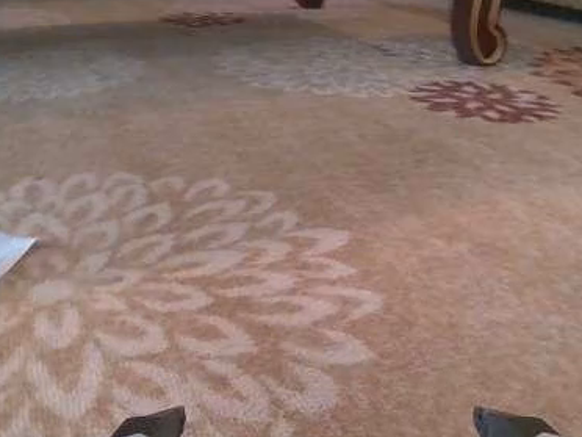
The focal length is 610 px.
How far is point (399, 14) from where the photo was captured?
1602 mm

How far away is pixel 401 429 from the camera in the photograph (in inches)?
12.32

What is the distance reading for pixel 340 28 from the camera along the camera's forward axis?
139.2 cm

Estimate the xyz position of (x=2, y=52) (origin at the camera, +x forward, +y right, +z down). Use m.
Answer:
(1.116, -0.509, -0.291)

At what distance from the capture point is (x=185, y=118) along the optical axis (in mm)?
791

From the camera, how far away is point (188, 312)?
408mm

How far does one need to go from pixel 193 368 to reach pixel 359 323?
0.370 ft

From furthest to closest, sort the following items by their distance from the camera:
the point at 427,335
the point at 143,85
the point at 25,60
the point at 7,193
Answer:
the point at 25,60, the point at 143,85, the point at 7,193, the point at 427,335

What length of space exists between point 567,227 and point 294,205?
0.785ft

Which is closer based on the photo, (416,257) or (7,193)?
(416,257)

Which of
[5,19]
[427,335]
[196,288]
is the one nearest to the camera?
[427,335]

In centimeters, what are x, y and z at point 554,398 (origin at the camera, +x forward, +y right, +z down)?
(33.4, 14.9, 10.1)

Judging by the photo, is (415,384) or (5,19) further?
(5,19)

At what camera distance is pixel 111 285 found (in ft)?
1.43

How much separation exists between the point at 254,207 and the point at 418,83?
0.51m

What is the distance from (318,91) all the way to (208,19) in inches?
25.83

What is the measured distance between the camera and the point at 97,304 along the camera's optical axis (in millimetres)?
414

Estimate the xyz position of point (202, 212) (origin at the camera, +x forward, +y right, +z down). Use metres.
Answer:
(0.545, -0.077, -0.005)

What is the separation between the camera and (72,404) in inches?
12.86

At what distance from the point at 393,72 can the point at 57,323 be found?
775 mm

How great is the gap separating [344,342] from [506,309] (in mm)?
120

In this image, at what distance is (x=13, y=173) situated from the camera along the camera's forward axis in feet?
2.03
